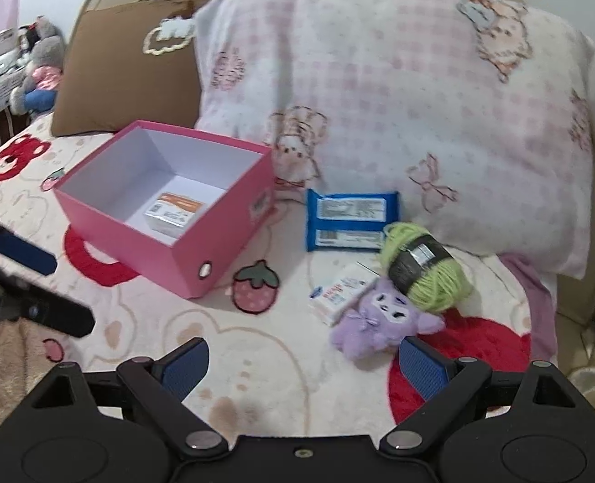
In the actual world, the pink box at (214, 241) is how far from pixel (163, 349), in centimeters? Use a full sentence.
A string stretched from the pink box at (214, 241) to pixel (163, 349) would measure 14.3 cm.

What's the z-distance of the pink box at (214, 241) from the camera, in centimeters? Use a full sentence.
From the viewpoint of this photo, the pink box at (214, 241) is 40.2 cm away.

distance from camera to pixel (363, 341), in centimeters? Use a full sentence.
In this image, the depth of pixel (363, 341) is roughly 33.0 cm.

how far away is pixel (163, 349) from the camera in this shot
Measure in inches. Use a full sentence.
The camera sees pixel (163, 349) at a depth of 14.2 in.

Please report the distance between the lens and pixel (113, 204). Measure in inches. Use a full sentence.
From the viewpoint of this photo, pixel (113, 204) is 21.5 in away.

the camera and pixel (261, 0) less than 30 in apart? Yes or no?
yes

